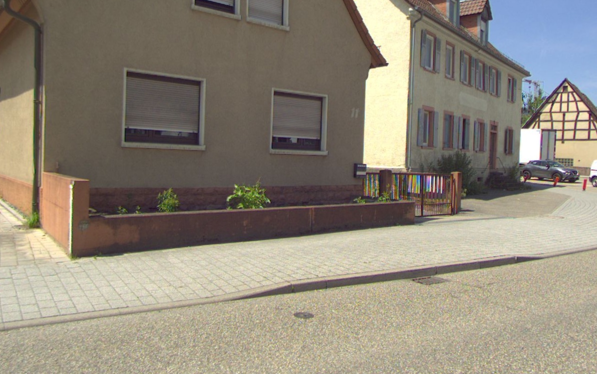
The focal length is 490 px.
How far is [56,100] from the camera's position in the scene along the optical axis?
8.35m

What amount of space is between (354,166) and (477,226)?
10.9 feet

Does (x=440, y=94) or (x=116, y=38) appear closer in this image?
(x=116, y=38)

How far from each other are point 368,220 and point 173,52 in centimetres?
533

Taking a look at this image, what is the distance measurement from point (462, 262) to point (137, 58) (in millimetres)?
6742

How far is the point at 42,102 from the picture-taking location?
819 centimetres

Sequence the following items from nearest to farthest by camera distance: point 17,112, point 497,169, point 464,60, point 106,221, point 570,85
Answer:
point 106,221, point 17,112, point 464,60, point 497,169, point 570,85

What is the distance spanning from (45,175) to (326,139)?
22.8 ft

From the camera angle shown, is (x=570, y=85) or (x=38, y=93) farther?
(x=570, y=85)

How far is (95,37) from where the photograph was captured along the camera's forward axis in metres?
8.66

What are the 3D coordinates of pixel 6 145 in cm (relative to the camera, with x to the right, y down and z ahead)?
(-661, -89, 1071)

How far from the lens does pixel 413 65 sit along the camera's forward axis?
20.2m

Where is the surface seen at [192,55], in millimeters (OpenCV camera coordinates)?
(-2176, -2598, 9919)

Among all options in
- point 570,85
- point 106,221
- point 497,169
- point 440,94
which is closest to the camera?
point 106,221

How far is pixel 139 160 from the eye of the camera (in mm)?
9404

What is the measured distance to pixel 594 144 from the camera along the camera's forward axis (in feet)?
152

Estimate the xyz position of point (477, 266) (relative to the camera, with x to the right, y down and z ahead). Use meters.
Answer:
(2.71, 1.15, 7.71)

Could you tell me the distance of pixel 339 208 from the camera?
10110 millimetres

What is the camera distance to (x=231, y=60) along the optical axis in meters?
10.6

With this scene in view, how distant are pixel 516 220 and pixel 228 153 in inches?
311

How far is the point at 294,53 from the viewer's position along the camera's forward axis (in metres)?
11.7

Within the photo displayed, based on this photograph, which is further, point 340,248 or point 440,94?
point 440,94

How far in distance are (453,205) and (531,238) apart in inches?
248
